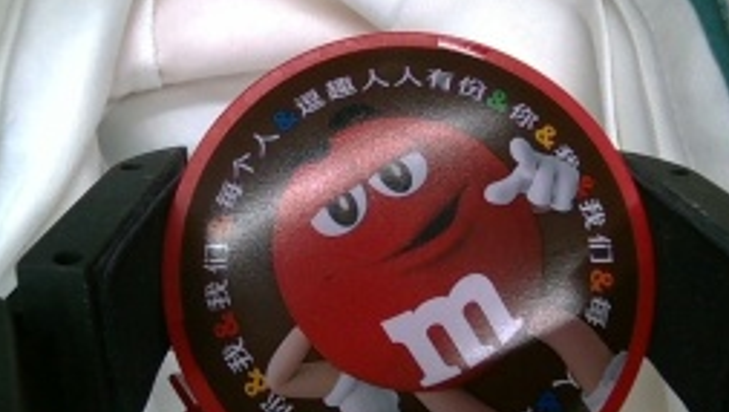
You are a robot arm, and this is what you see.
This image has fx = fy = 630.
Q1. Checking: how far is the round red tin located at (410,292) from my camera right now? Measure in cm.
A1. approx. 7.0 centimeters

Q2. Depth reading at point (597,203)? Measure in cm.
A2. approx. 7.3 centimeters

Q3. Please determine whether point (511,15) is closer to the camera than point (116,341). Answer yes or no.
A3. no

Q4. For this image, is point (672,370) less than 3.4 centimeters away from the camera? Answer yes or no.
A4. no

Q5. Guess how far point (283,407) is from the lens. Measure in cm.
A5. approx. 6.9 centimeters

